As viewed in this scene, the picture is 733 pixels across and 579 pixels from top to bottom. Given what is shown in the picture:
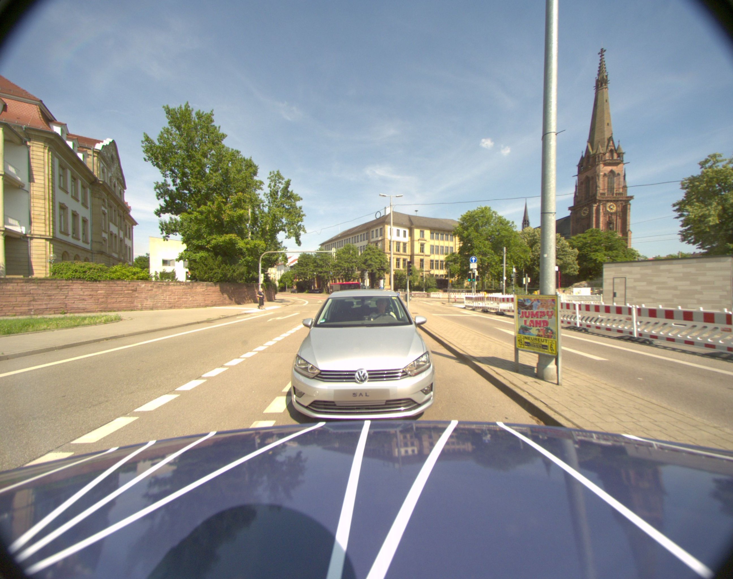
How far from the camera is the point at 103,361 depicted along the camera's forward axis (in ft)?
21.7

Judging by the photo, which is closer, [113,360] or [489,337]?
[113,360]

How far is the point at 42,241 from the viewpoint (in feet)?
75.0

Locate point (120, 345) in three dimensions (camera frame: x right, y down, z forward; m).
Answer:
(-8.34, 1.78, 8.68)

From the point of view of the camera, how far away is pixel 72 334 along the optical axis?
383 inches

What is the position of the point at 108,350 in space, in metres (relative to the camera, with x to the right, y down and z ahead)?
(-8.07, 1.80, 8.02)

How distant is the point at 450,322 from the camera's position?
12600mm

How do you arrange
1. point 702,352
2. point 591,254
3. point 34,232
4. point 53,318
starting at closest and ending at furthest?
point 702,352 → point 53,318 → point 34,232 → point 591,254

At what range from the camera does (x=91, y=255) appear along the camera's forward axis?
31900 mm

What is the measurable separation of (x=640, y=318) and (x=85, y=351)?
16805 millimetres

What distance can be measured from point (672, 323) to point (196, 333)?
15.9 metres

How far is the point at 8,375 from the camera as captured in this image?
5.57 metres

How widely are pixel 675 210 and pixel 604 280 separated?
149 ft

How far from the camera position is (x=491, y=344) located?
6.87 metres

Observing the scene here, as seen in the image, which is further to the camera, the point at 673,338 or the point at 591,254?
the point at 591,254

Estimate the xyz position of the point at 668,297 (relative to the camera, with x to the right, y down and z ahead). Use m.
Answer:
(13.00, 0.22, 11.14)

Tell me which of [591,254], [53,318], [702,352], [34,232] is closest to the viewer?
[702,352]

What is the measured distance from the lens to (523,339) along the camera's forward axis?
394cm

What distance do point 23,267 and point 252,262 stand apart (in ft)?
60.2

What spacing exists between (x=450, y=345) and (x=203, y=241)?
2561 cm

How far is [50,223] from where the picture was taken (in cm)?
2315

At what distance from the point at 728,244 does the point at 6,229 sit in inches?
2866

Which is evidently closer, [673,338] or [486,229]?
[673,338]
